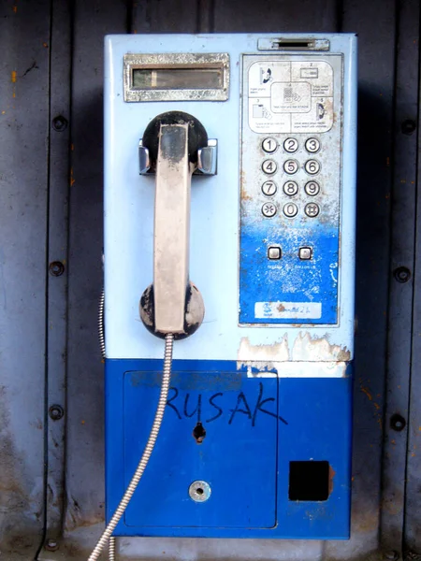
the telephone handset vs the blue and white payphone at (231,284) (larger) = the blue and white payphone
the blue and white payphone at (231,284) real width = 23.9 cm
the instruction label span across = 8.1 cm
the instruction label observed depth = 87.7 cm
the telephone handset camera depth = 85.3 cm
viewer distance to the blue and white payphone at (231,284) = 88.9 cm
